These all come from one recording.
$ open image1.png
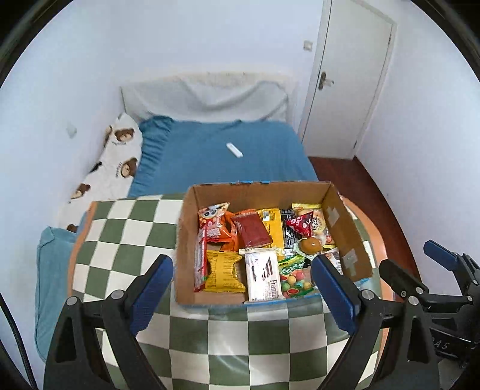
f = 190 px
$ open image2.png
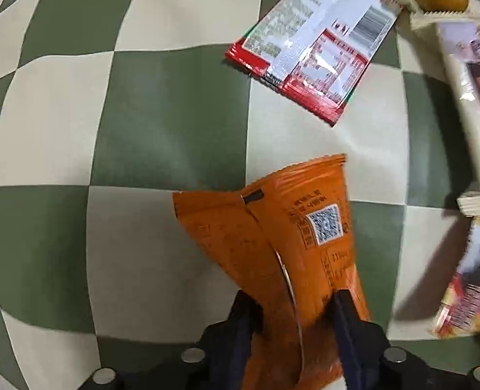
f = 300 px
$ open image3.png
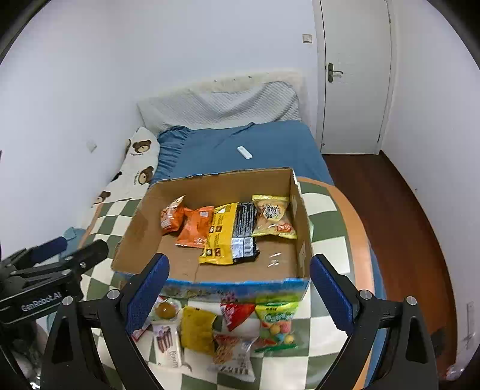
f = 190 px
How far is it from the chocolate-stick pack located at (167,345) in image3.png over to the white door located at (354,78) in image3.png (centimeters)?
202.8 centimetres
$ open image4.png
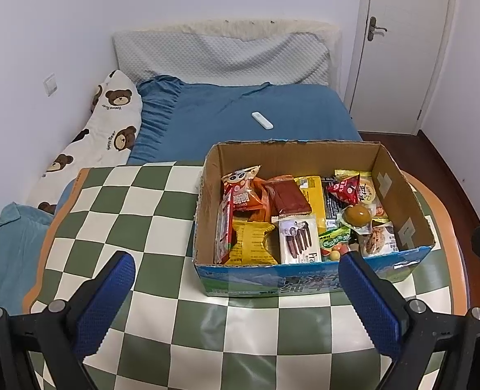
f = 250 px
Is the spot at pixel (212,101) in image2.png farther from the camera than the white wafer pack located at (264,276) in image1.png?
no
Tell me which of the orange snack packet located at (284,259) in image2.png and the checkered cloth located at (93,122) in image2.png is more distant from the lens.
the checkered cloth
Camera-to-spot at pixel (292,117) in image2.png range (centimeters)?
12.2 centimetres
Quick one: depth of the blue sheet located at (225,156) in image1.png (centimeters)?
114.9 centimetres
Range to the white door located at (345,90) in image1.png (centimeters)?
133.2 centimetres
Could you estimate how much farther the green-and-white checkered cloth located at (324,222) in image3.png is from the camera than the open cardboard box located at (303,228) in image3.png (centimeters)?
6.7 centimetres
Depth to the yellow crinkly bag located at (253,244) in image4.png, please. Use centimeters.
36.4 centimetres
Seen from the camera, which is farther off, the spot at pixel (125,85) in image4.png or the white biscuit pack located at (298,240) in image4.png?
the spot at pixel (125,85) in image4.png
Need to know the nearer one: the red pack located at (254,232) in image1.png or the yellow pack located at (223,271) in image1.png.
the yellow pack
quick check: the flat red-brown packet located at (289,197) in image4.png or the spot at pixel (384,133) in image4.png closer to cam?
the flat red-brown packet located at (289,197) in image4.png
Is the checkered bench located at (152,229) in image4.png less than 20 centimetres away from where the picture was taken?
no
